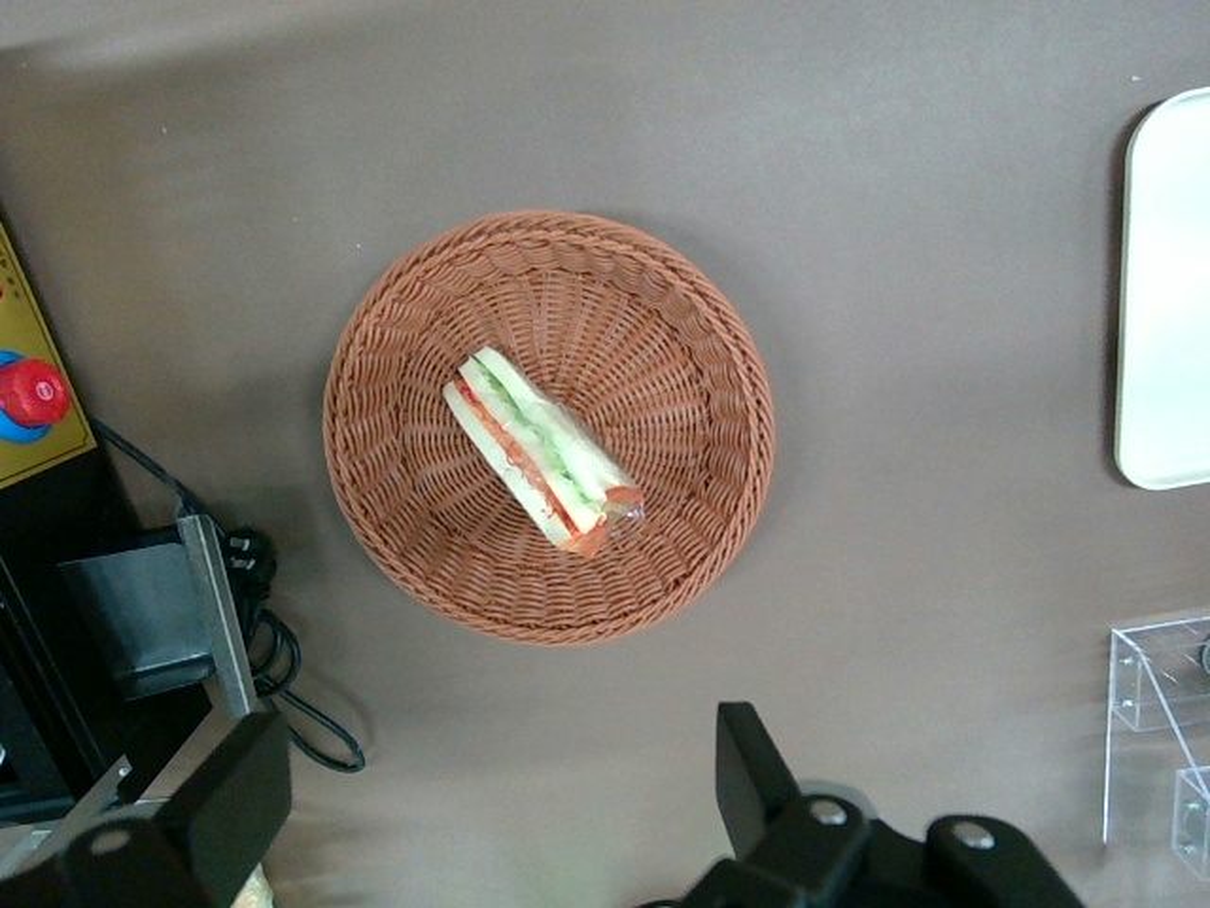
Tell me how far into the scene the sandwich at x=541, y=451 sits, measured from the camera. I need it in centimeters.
The camera is 44.6 centimeters from the sandwich at x=541, y=451.
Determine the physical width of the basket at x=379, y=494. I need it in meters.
Somewhere near 0.290 meters.
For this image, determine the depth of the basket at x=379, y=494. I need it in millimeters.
The camera is 506 millimeters from the basket at x=379, y=494.
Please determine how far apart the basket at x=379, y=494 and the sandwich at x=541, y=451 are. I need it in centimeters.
approx 13.6 centimeters
